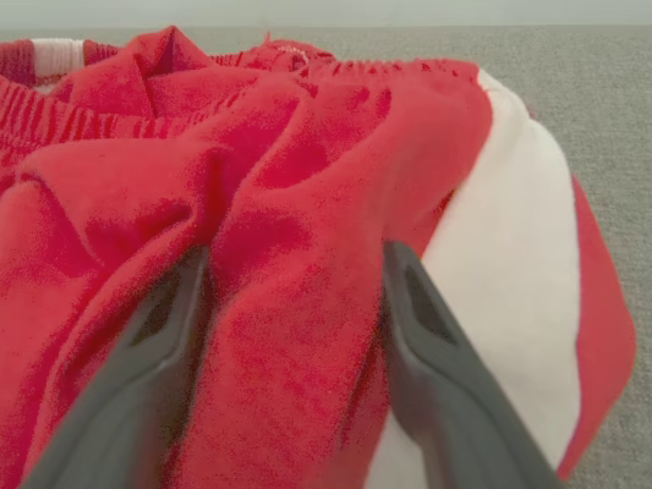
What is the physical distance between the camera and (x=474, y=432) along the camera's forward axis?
2.88 inches

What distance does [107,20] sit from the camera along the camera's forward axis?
0.530 m

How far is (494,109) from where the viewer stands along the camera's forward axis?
0.136 m

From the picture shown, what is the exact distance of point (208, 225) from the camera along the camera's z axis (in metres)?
0.106

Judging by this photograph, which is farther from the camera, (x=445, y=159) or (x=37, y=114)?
(x=37, y=114)

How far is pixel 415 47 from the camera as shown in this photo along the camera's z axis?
302 mm

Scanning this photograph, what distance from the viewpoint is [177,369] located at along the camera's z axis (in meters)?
0.084

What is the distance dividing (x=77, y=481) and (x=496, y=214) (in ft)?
0.295

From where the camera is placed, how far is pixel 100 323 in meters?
0.095

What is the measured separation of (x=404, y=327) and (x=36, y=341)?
63 mm

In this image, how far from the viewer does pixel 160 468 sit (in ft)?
0.264

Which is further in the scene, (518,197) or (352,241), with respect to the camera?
(518,197)

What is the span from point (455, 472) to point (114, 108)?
14.9cm

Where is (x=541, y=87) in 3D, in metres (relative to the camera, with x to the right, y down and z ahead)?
(0.090, -0.066, 0.250)

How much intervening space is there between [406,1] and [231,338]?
432 mm

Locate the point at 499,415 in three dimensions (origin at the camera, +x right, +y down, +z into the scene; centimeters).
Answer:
(2.2, 2.1, 7.4)

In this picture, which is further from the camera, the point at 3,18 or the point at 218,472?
the point at 3,18

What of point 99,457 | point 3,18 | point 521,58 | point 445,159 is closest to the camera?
point 99,457

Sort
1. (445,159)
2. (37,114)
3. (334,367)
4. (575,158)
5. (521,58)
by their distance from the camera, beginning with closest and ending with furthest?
(334,367)
(445,159)
(37,114)
(575,158)
(521,58)

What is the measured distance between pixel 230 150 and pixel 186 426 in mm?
50

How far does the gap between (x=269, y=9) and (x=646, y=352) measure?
1.390 ft

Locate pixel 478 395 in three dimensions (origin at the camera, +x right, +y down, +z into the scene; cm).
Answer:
(2.0, 1.9, 7.7)

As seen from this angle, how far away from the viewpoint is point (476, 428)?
0.073 m
